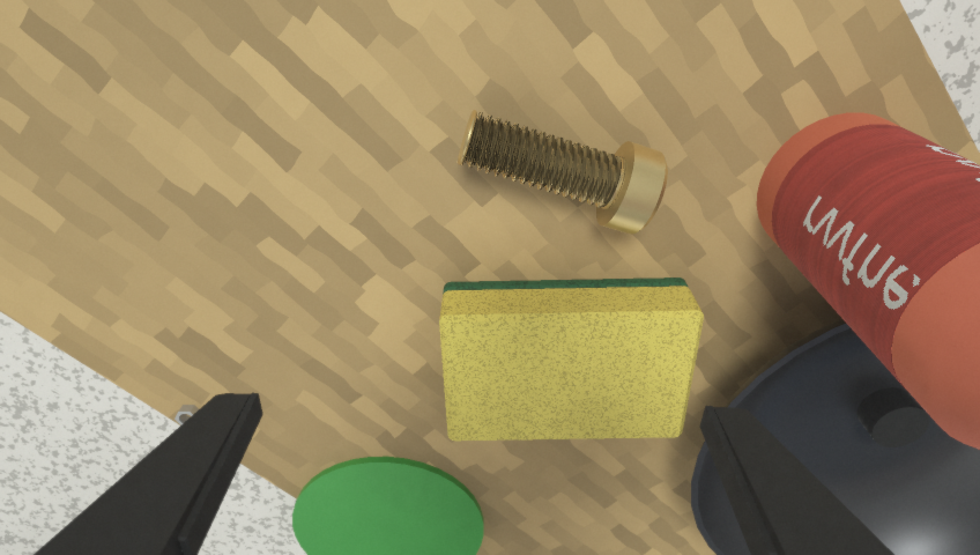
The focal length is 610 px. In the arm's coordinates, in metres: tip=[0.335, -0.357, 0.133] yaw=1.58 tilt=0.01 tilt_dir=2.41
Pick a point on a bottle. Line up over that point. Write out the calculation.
Bottle: pixel (889, 250)
Where the gripper would land: (485, 161)
Gap right in the picture ≈ 0.108 m
Gap up in the picture ≈ 0.000 m
Picture right, in the arm's axes = (cos(yaw), sin(yaw)) = (cos(1.58), sin(1.58)) = (-0.009, 1.000)
Picture up, in the arm's axes = (-sin(yaw), cos(yaw)) = (-1.000, -0.009)
Move = gap right × picture right + gap up × picture up = 0.108 × (-0.009, 1.000) + 0.000 × (-1.000, -0.009) = (-0.001, 0.108) m
New position = tip + move = (0.335, -0.357) + (-0.001, 0.108) = (0.334, -0.249) m
Length of the move = √((-0.001)² + 0.108²) = 0.108 m
Lined up before moving (within 0.02 m)? 0.108 ≥ 0.02, so no
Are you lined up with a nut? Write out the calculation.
Nut: pixel (184, 412)
Where the gripper would land: (485, 161)
Gap right in the picture ≈ -0.137 m
Gap up in the picture ≈ -0.132 m
Picture right, in the arm's axes = (cos(yaw), sin(yaw)) = (cos(1.58), sin(1.58)) = (-0.009, 1.000)
Picture up, in the arm's axes = (-sin(yaw), cos(yaw)) = (-1.000, -0.009)
Move = gap right × picture right + gap up × picture up = -0.137 × (-0.009, 1.000) + (-0.132) × (-1.000, -0.009) = (0.133, -0.136) m
New position = tip + move = (0.335, -0.357) + (0.133, -0.136) = (0.468, -0.493) m
Length of the move = √(0.133² + (-0.136)²) = 0.190 m
Lined up (within 0.02 m)? 0.190 ≥ 0.02, so no
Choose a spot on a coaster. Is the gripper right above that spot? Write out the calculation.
Coaster: pixel (387, 510)
Where the gripper would land: (485, 161)
Gap right in the picture ≈ -0.046 m
Gap up in the picture ≈ -0.199 m
Picture right, in the arm's axes = (cos(yaw), sin(yaw)) = (cos(1.58), sin(1.58)) = (-0.009, 1.000)
Picture up, in the arm's axes = (-sin(yaw), cos(yaw)) = (-1.000, -0.009)
Move = gap right × picture right + gap up × picture up = -0.046 × (-0.009, 1.000) + (-0.199) × (-1.000, -0.009) = (0.199, -0.044) m
New position = tip + move = (0.335, -0.357) + (0.199, -0.044) = (0.534, -0.401) m
Length of the move = √(0.199² + (-0.044)²) = 0.204 m
Lined up (within 0.02 m)? 0.204 ≥ 0.02, so no
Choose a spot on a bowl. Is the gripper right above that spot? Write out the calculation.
Bowl: pixel (840, 451)
Where the gripper would land: (485, 161)
Gap right in the picture ≈ 0.180 m
Gap up in the picture ≈ -0.148 m
Picture right, in the arm's axes = (cos(yaw), sin(yaw)) = (cos(1.58), sin(1.58)) = (-0.009, 1.000)
Picture up, in the arm's axes = (-sin(yaw), cos(yaw)) = (-1.000, -0.009)
Move = gap right × picture right + gap up × picture up = 0.180 × (-0.009, 1.000) + (-0.148) × (-1.000, -0.009) = (0.146, 0.181) m
New position = tip + move = (0.335, -0.357) + (0.146, 0.181) = (0.481, -0.176) m
Length of the move = √(0.146² + 0.181²) = 0.233 m
Lined up (within 0.02 m)? 0.233 ≥ 0.02, so no
